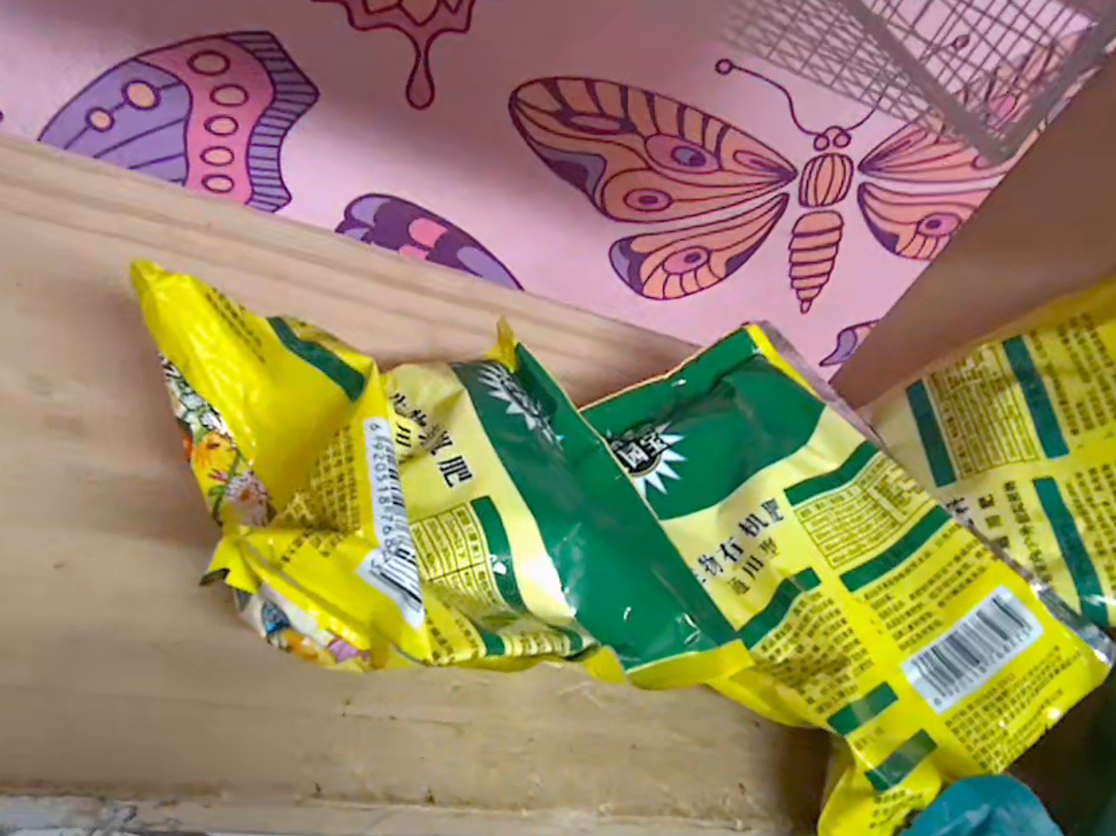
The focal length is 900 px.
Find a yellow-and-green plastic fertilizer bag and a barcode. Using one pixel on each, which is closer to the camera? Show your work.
Yellow-and-green plastic fertilizer bag: at (393, 489), depth ≈ 16.6 cm
Barcode: at (984, 640), depth ≈ 24.3 cm
Comparison: 16.6 < 24.3
Closer: yellow-and-green plastic fertilizer bag
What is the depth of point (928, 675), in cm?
24.2
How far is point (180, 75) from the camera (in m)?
0.395
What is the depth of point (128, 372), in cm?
22.5
